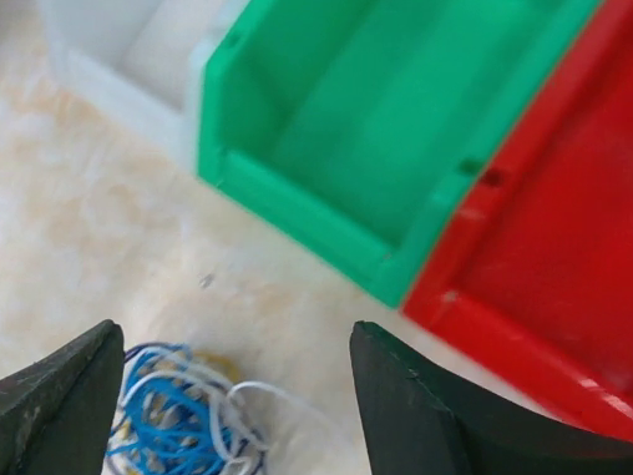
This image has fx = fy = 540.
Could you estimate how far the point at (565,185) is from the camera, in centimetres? 26.8 centimeters
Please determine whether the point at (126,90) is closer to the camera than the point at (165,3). Yes
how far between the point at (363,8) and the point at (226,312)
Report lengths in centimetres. 17.9 centimeters
